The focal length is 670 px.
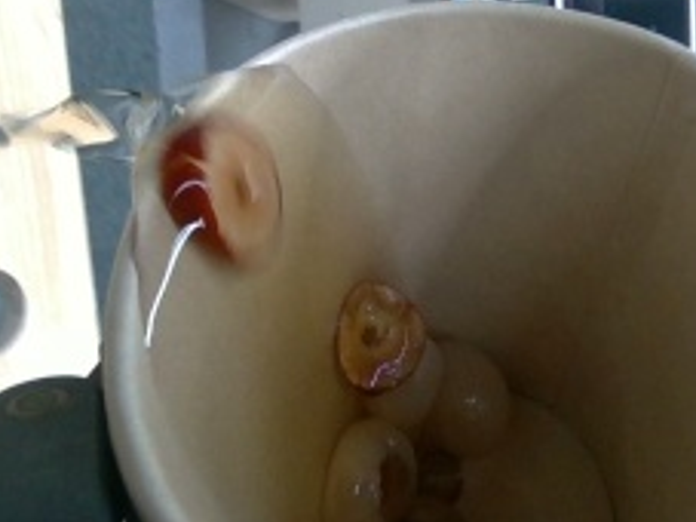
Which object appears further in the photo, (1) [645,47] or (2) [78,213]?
(2) [78,213]

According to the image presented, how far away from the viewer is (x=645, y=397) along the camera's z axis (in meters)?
0.116

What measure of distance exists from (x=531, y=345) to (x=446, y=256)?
0.031 m

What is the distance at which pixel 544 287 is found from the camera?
13.9cm

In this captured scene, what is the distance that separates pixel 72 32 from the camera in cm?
128.8

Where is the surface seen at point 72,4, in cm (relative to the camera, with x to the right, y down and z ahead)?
(-52.3, -48.9, 128.2)

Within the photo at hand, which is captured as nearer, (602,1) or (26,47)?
(26,47)

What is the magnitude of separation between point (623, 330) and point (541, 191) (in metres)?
0.030

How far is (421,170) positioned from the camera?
122mm

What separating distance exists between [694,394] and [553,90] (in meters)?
0.050

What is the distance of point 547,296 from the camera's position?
14.0 centimetres

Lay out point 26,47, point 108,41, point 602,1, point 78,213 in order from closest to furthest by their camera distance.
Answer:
point 26,47 → point 78,213 → point 108,41 → point 602,1

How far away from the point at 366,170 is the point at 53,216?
1.261 feet

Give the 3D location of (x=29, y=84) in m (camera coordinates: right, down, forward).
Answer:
(-0.199, -0.111, 0.427)

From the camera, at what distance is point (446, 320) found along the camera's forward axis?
0.156 m

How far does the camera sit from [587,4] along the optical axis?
5.366 feet

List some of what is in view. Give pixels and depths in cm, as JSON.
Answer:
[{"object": "paper cup", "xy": [547, 320], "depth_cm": 14.4}]

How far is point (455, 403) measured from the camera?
5.56 inches
